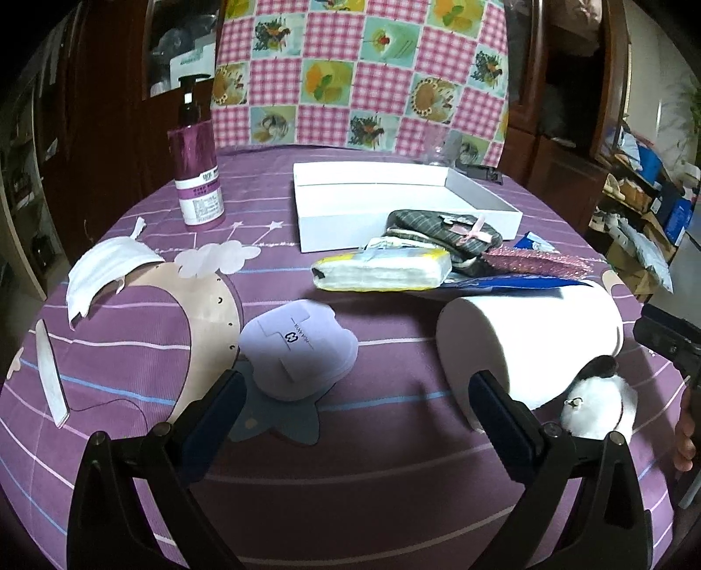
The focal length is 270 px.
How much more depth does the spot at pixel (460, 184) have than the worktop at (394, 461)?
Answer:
0.275 m
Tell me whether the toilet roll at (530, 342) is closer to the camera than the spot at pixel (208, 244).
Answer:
yes
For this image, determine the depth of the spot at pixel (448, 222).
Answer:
0.209 m
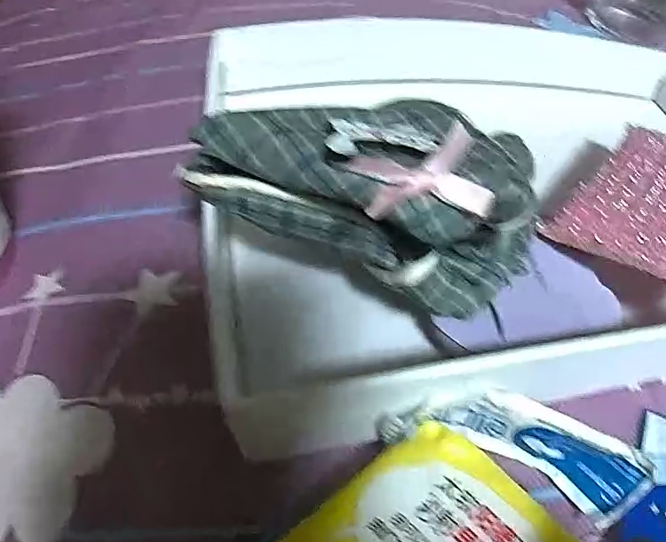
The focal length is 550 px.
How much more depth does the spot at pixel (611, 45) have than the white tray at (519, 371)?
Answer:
0.134 m
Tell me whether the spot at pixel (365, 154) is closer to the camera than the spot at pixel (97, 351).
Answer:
yes
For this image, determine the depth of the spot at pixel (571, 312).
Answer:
0.181 m
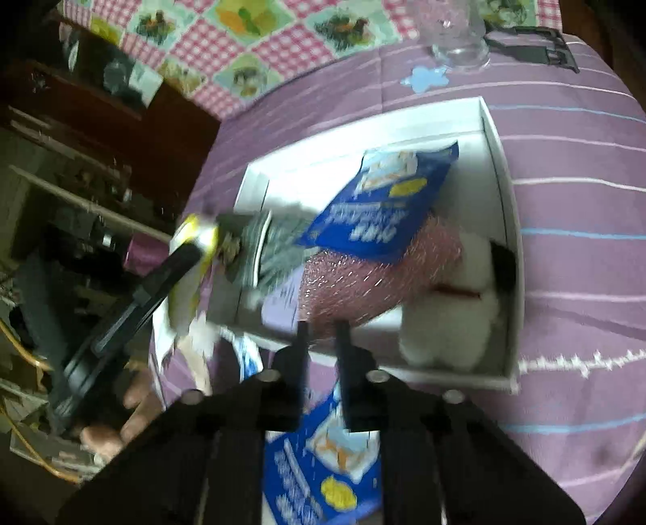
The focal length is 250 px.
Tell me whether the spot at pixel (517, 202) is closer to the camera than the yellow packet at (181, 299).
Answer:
yes
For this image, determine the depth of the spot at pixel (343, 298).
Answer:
0.121 m
